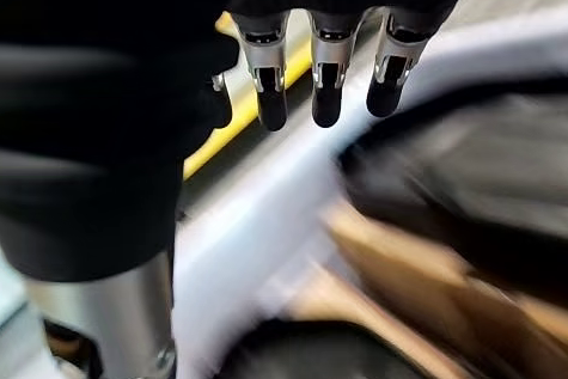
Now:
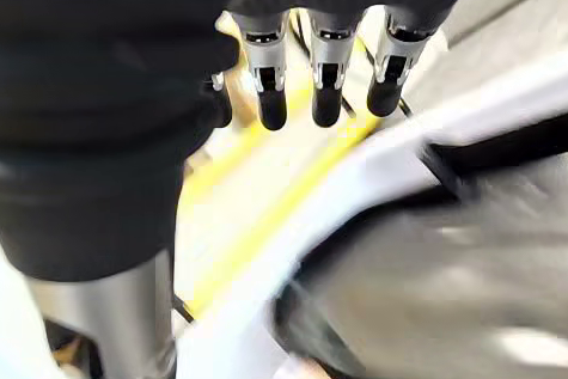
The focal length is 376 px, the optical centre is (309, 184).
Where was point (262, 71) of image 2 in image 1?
on the gripper
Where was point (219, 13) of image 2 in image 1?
on the gripper
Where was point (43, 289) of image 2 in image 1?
on the gripper
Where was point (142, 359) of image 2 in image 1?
on the gripper
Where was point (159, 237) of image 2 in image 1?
on the gripper
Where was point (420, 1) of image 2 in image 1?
on the gripper
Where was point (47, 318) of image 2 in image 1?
on the gripper
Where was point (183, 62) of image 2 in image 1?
on the gripper
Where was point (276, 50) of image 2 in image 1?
on the gripper
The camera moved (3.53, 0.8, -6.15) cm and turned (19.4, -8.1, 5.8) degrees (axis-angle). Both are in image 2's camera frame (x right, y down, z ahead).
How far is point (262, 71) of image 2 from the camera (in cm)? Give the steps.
In image 1: it moves with the camera, so can't triangulate
Depth ≈ 15.7 cm
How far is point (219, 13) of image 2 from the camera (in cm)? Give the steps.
In image 1: it moves with the camera, so can't triangulate
Depth ≈ 5.6 cm
